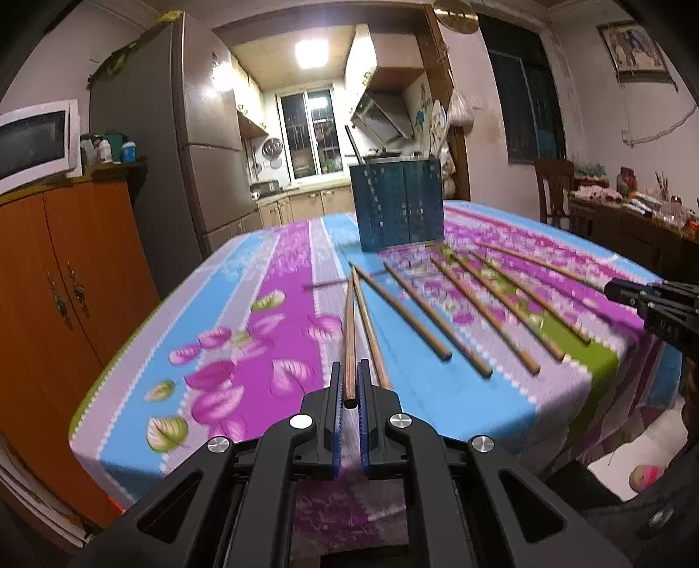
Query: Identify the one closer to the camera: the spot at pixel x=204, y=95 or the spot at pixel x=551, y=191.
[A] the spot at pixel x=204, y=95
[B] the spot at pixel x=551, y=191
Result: A
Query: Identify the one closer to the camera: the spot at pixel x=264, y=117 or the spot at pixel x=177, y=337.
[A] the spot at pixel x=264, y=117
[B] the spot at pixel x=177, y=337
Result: B
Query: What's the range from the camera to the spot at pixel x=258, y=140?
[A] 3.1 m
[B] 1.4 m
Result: A
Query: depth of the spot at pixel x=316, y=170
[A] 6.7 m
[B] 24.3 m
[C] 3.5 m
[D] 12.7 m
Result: C
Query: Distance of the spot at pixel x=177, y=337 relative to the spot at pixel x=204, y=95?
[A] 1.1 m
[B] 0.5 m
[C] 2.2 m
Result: A
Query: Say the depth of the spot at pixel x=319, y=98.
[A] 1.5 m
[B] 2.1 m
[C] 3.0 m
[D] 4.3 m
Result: C
